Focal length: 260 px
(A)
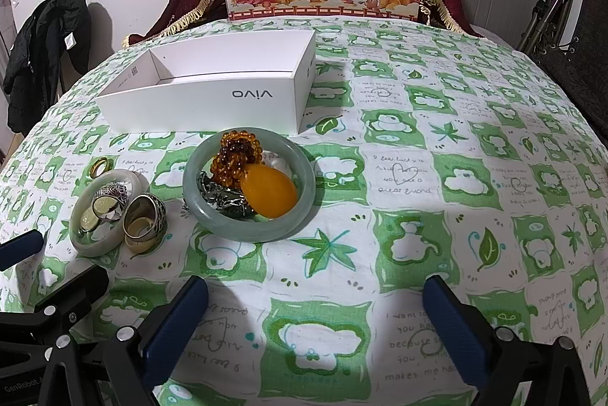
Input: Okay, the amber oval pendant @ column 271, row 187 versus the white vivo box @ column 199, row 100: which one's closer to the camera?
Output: The amber oval pendant.
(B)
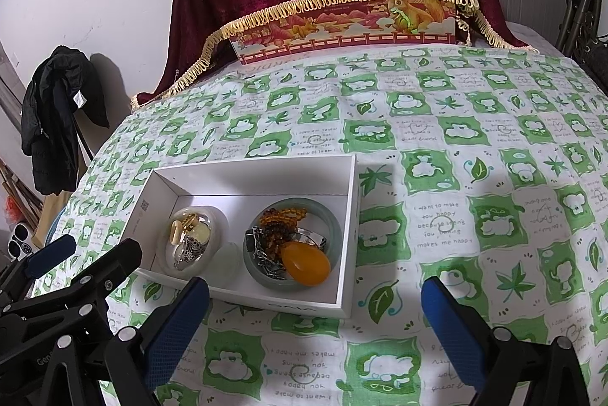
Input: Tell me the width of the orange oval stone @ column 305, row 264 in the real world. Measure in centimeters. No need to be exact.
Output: 2cm.
